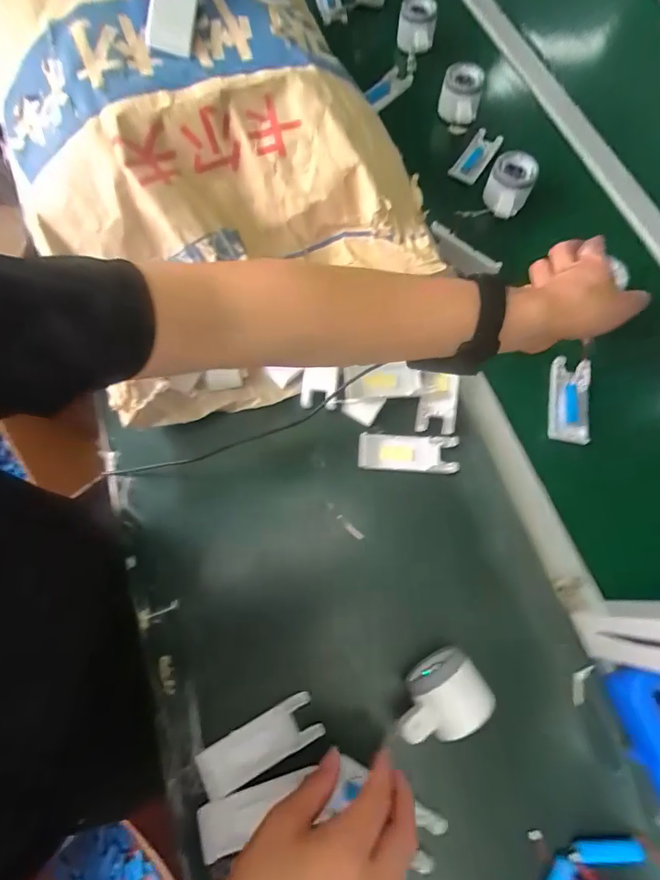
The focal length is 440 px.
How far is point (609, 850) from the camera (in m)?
0.36
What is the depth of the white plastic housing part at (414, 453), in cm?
48.0
